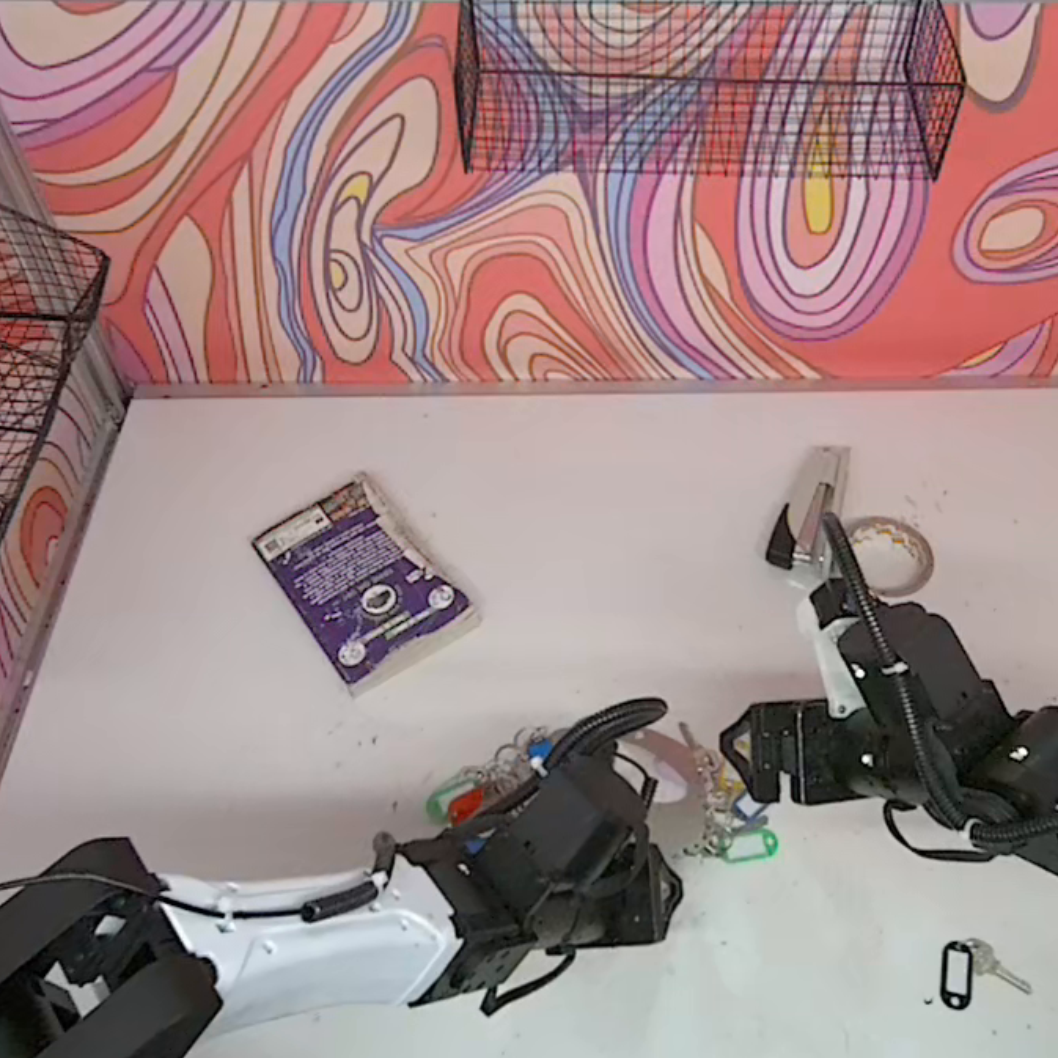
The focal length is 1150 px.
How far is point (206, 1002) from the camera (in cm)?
44.3
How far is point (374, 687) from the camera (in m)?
0.999
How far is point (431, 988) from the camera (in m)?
0.621
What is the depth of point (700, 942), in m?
0.868
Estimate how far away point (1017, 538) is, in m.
1.132
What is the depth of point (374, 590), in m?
1.037
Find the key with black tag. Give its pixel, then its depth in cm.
(961, 961), 85.6 cm
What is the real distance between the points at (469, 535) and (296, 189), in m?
0.368
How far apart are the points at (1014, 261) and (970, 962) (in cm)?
68.8
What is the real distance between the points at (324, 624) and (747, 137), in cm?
58.9
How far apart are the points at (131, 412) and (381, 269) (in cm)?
31.5
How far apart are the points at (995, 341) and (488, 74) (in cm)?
63.2
